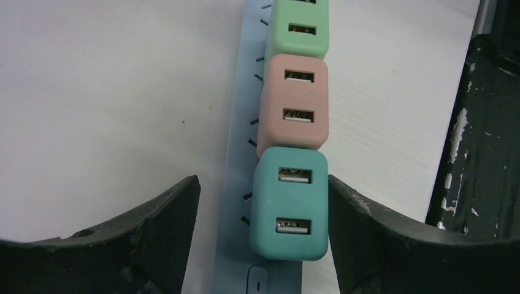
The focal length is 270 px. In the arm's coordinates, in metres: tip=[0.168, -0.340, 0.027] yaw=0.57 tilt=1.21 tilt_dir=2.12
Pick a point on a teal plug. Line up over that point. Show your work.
Teal plug: at (289, 204)
Spot straight below the gripper: (260, 181)
Gap right in the image ≈ 0.007 m
Gap up in the image ≈ -0.020 m
Image right, in the arm's axes = (cos(yaw), sin(yaw)) = (cos(0.57), sin(0.57)) = (0.842, 0.540)
Image up, in the arm's axes = (-sin(yaw), cos(yaw)) = (-0.540, 0.842)
Move = gap right × image right + gap up × image up = 0.007 × (0.842, 0.540) + (-0.020) × (-0.540, 0.842) = (0.017, -0.013) m
Goal = tip + move = (0.168, -0.340) + (0.017, -0.013) = (0.185, -0.353) m
Distance to move = √(0.017² + (-0.013)²) = 0.021 m
Lined up to begin with (within 0.02 m)? 0.021 ≥ 0.02, so no
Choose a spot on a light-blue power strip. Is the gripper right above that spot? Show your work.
Light-blue power strip: at (248, 274)
Spot straight below the gripper: (260, 181)
Gap right in the image ≈ -0.006 m
Gap up in the image ≈ -0.047 m
Image right, in the arm's axes = (cos(yaw), sin(yaw)) = (cos(0.57), sin(0.57)) = (0.842, 0.540)
Image up, in the arm's axes = (-sin(yaw), cos(yaw)) = (-0.540, 0.842)
Move = gap right × image right + gap up × image up = -0.006 × (0.842, 0.540) + (-0.047) × (-0.540, 0.842) = (0.020, -0.043) m
Goal = tip + move = (0.168, -0.340) + (0.020, -0.043) = (0.188, -0.383) m
Distance to move = √(0.020² + (-0.043)²) = 0.047 m
Lined up (within 0.02 m)? 0.047 ≥ 0.02, so no
